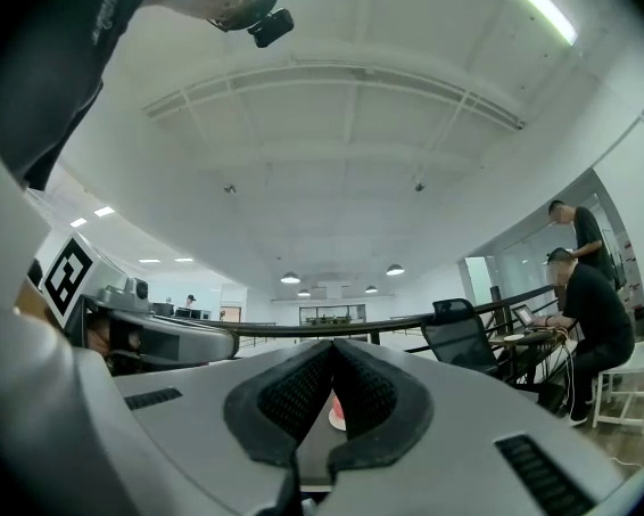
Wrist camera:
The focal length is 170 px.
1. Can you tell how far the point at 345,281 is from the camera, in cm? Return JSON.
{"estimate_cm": 660.7}
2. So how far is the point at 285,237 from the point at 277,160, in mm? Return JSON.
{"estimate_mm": 2493}
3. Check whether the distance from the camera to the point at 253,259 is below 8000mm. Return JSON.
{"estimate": true}
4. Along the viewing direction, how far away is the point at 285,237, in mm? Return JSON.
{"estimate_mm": 4908}
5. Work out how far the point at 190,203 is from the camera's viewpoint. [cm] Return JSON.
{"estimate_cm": 284.4}
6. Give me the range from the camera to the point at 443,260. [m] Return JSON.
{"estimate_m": 3.910}
